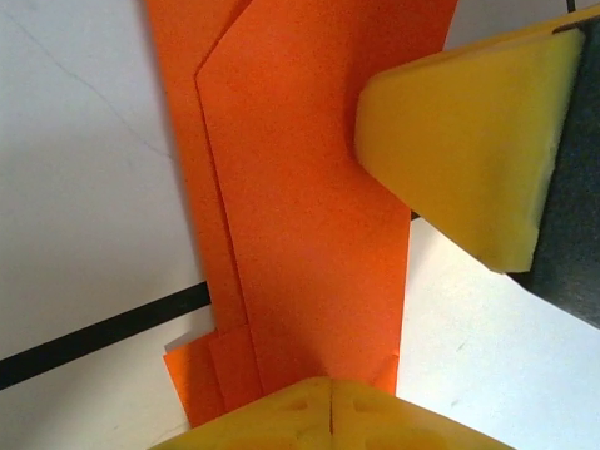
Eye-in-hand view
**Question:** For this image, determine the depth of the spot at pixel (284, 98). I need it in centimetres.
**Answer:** 8.6 centimetres

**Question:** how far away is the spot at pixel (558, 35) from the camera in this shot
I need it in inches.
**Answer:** 2.3 inches

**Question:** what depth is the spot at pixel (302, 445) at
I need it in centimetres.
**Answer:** 6.8 centimetres

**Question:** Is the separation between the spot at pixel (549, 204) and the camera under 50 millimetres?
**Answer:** nope

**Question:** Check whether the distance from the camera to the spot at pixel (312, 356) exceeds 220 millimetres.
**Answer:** nope

